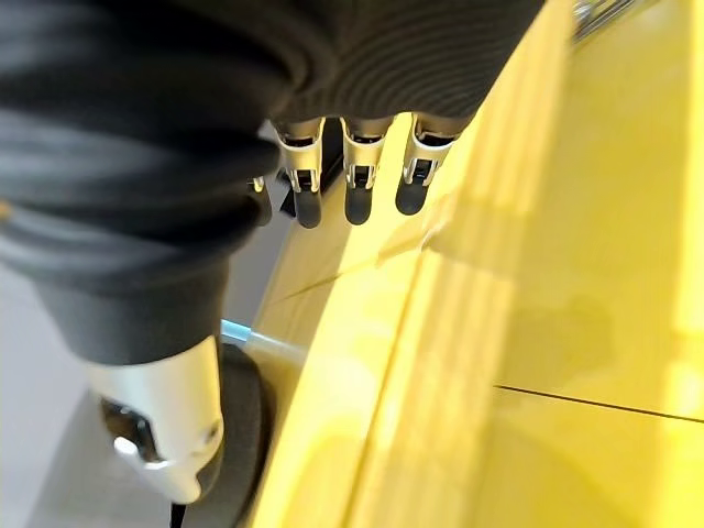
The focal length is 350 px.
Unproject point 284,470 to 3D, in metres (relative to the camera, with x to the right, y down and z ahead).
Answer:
(-0.027, 0.098, 0.181)

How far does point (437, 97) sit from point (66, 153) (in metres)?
0.07

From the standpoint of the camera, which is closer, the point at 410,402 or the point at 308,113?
the point at 308,113

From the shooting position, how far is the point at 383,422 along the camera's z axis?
0.11 m

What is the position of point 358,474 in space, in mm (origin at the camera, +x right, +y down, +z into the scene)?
(7, 63, 112)

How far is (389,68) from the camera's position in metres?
0.07

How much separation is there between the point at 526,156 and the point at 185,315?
12.4cm

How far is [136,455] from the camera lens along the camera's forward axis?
3.37 inches

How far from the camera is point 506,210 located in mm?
122

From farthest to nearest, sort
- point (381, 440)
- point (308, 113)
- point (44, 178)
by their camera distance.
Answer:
point (381, 440) > point (308, 113) > point (44, 178)

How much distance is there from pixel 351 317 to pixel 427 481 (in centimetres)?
7.6

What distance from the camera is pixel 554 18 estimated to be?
130mm

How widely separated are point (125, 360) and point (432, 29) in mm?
86

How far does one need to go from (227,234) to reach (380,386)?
7.6cm

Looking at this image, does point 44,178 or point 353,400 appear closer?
point 44,178

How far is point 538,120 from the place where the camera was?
12.6 centimetres

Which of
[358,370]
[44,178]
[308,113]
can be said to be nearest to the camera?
[44,178]

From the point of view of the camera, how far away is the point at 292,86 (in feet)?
0.20

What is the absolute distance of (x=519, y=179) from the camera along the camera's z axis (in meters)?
0.12

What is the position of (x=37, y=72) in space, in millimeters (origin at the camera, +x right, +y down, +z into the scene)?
(-35, -25, 41)

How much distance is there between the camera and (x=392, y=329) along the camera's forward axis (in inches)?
4.67

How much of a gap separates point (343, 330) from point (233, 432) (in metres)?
0.09

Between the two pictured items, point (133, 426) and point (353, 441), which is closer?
point (133, 426)
